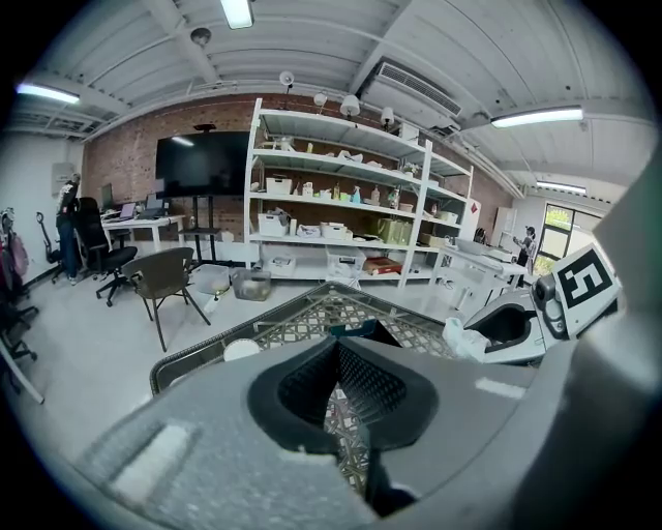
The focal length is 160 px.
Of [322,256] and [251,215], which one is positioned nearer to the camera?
[251,215]

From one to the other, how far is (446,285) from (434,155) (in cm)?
202.0

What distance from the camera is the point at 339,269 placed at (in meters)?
1.703

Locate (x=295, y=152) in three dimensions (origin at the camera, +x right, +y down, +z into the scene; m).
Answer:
(-0.349, -1.019, 1.277)

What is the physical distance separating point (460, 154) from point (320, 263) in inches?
135.34

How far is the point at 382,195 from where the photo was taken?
7.246ft

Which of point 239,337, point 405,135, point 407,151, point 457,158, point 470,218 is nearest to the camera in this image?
point 239,337

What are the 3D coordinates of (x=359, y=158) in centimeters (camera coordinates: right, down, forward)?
(28.8, -109.9, 149.3)

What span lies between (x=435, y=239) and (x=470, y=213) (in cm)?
84.7

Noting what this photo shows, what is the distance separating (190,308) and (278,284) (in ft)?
3.197

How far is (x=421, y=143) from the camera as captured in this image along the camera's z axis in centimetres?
202.9

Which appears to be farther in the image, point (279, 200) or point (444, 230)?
point (444, 230)

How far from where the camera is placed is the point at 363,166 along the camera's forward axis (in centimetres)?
144.7

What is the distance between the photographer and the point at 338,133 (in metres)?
1.488

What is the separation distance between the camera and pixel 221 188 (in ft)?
4.546

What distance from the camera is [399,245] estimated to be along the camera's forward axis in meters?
1.866

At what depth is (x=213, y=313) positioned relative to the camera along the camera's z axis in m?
1.146

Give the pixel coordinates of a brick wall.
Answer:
(125,156)
